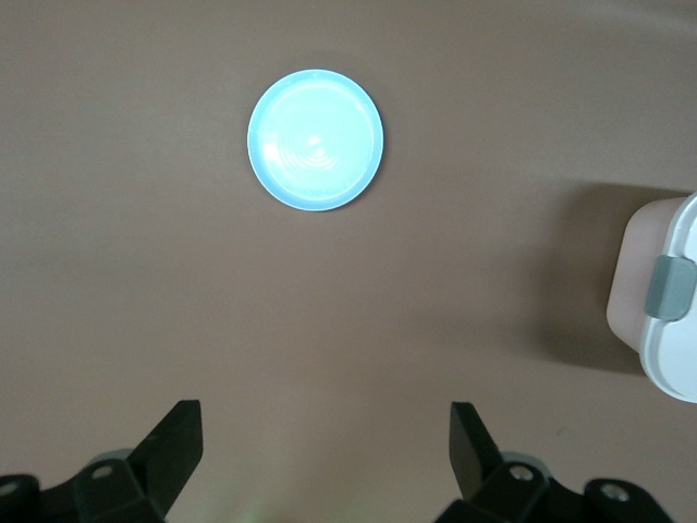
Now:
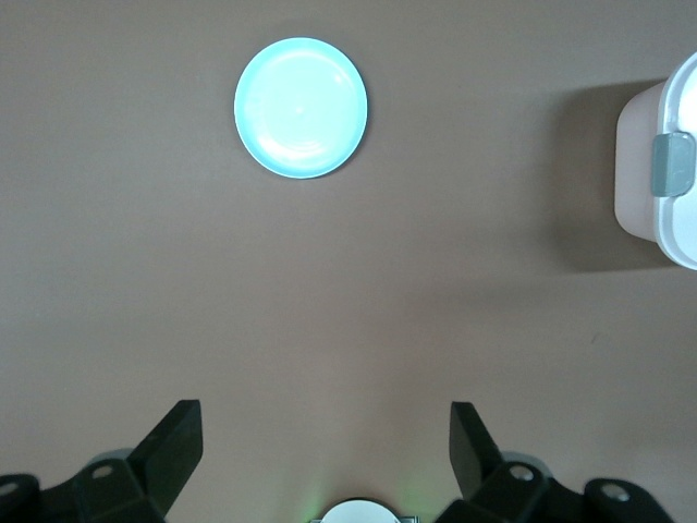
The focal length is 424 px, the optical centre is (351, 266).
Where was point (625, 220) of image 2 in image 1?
[615, 322]
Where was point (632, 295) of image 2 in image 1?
[607, 396]
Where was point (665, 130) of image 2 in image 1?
[671, 252]
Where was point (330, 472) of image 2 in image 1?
[268, 505]
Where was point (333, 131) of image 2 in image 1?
[343, 169]
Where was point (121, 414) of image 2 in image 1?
[70, 401]
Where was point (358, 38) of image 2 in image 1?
[388, 83]
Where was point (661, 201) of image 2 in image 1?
[652, 321]
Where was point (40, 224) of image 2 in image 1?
[31, 196]
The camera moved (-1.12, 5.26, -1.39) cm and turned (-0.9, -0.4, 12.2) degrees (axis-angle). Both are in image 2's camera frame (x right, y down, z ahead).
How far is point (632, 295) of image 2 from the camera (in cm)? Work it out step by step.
In image 1: (607, 396)
Lens distortion: small
With the camera's turn undone = (607, 396) rotated by (0.9, 0.4, -12.2) degrees = (631, 332)
Disparity in y = 332 - 295 = 37 px
Pixels from centre = 332 - 266 = 66 px
Depth = (focal length * move down - pixels from centre * move ahead) / disparity = (424 * 5.26 - 66 * (-1.39)) / 37 = (2230.24 - (-91.74)) / 37 = 2321.98 / 37 = 62.8 cm
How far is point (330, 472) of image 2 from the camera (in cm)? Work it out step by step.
In image 1: (268, 505)
Lens distortion: small
With the camera's turn undone = (268, 505) rotated by (0.9, 0.4, -12.2) degrees = (323, 508)
Disparity in y = 508 - 472 = 36 px
Pixels from centre = 508 - 266 = 242 px
Depth = (focal length * move down - pixels from centre * move ahead) / disparity = (424 * 5.26 - 242 * (-1.39)) / 36 = (2230.24 - (-336.38)) / 36 = 2566.62 / 36 = 71.3 cm
